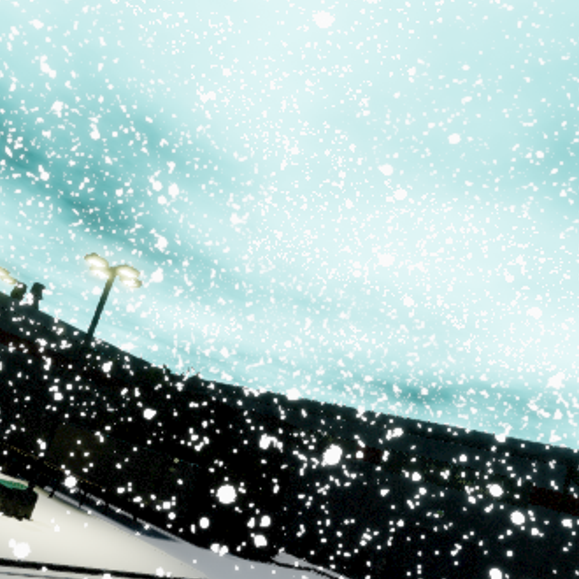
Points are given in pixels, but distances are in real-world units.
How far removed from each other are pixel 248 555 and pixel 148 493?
7165mm

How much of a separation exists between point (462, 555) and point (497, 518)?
9.79ft

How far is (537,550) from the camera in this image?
99.7ft

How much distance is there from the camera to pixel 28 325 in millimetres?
40494

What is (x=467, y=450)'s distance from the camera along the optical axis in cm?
3490

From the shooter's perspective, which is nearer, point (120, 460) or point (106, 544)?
point (106, 544)

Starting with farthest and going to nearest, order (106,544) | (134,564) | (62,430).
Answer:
1. (62,430)
2. (106,544)
3. (134,564)

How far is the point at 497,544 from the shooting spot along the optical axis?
31.6 metres

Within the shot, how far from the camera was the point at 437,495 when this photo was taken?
34.5 m

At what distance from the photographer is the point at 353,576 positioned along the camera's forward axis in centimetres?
3466

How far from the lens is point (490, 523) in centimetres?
3232

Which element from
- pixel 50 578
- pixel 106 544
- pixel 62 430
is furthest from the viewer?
pixel 62 430

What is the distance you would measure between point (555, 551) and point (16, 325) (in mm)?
37337

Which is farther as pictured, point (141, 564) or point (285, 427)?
point (285, 427)

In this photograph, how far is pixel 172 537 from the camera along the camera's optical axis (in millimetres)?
28019

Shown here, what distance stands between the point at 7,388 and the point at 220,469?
1927 centimetres

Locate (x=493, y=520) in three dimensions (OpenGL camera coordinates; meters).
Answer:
(11.45, -13.39, -32.32)

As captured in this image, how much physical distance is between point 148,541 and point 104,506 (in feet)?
25.8

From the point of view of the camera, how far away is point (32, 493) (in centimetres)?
1876

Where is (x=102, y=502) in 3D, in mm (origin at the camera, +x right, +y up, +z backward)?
(-11548, -13283, -32114)

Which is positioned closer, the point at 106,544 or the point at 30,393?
the point at 106,544

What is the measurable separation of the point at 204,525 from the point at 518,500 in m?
29.4

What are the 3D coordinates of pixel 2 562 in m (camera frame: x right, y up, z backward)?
(-7.42, -7.11, -12.99)
